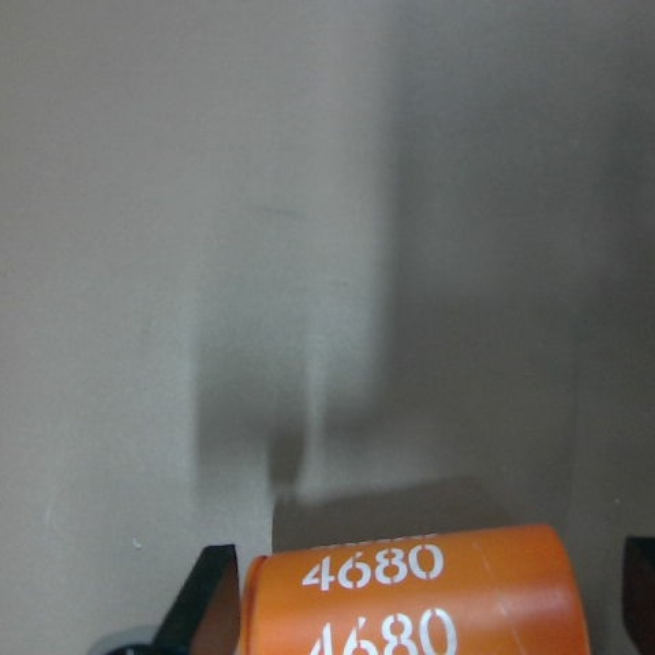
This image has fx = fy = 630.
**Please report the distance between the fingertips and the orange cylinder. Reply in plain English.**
The separation between the fingertips and the orange cylinder measures 17 mm.

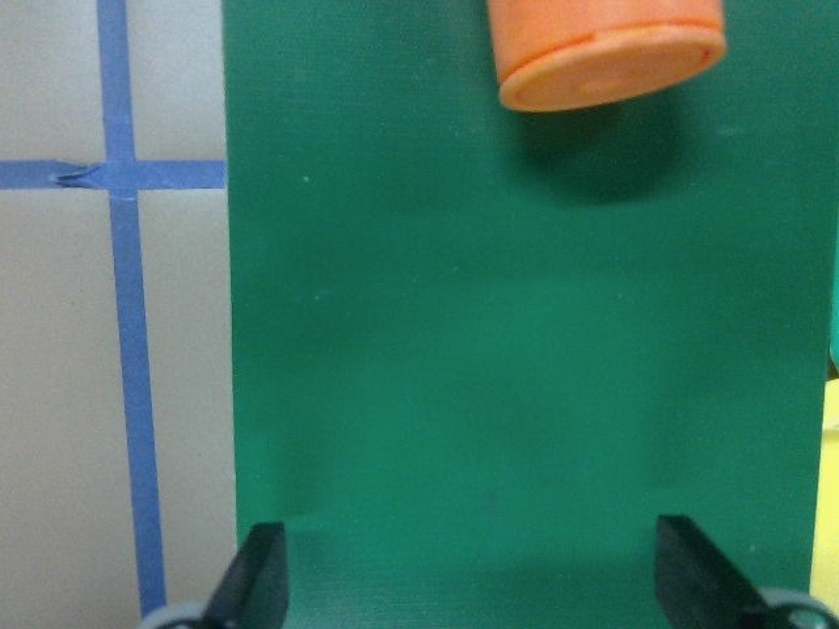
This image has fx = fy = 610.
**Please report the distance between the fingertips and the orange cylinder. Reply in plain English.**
The separation between the fingertips and the orange cylinder measures 117 mm.

